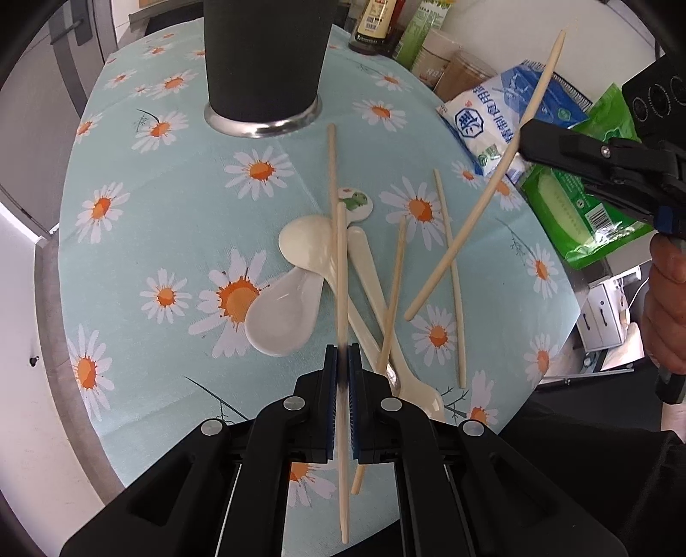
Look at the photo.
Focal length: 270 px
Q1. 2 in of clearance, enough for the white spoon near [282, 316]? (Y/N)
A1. Y

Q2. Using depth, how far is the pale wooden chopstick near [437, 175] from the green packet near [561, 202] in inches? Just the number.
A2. 6.5

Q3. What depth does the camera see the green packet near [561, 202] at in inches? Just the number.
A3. 8.7

